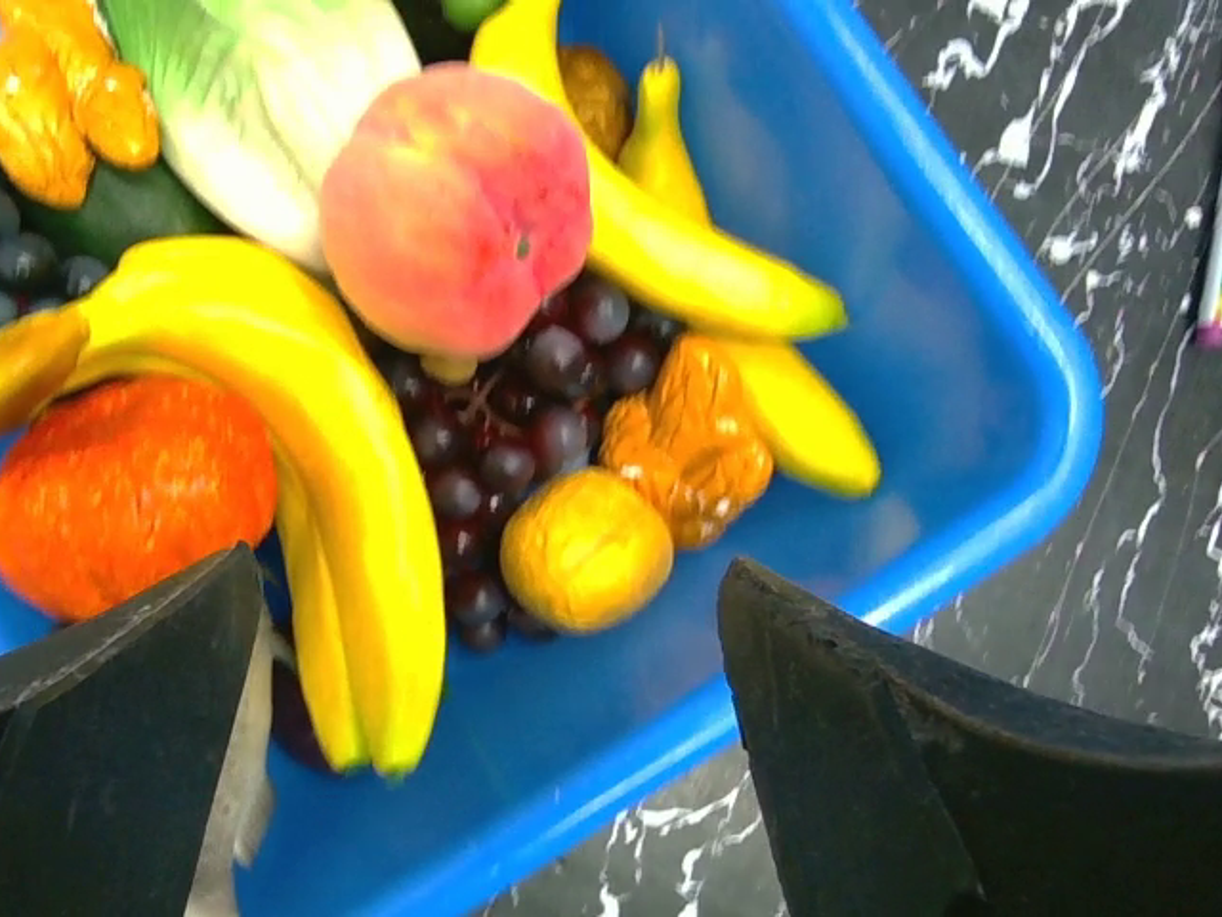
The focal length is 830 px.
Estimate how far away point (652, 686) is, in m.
0.243
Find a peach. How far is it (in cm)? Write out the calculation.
Position in the image: (457, 220)
Endpoints: (379, 332), (533, 95)
Apparent size = √((533 − 379)² + (332 − 95)²) = 283 px
True size ≈ 7.4 cm
Depth = focal length × true size ÷ apparent size = 830 × 7.4 ÷ 283 = 21.7 cm
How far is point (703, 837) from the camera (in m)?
0.345
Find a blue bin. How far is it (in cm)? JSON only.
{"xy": [579, 721], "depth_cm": 25.1}
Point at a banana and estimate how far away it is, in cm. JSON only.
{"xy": [720, 285], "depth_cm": 27.0}
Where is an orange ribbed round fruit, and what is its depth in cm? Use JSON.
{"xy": [136, 486], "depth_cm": 21.1}
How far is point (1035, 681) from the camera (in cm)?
34.2
